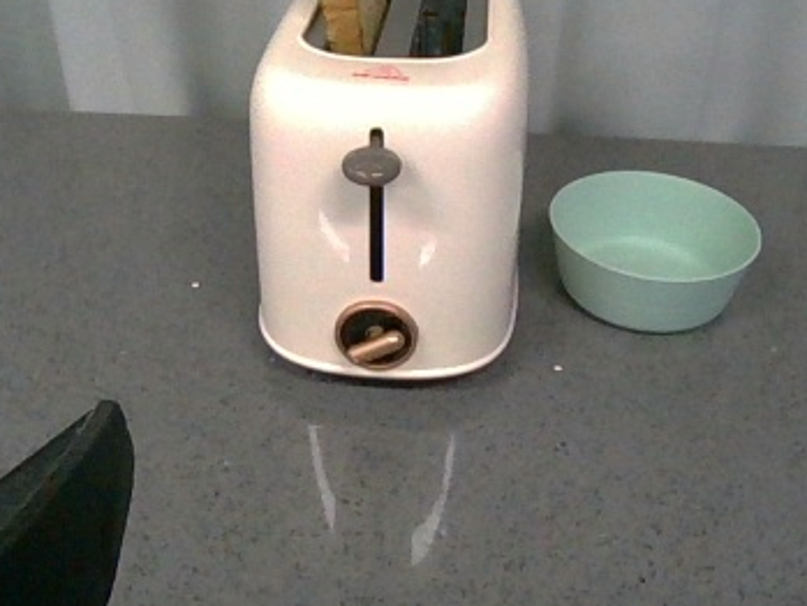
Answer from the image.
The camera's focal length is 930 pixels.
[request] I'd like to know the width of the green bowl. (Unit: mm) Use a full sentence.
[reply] For the green bowl, the width is 113 mm.
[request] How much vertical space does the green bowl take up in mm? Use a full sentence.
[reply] The green bowl rises 47 mm from the table.
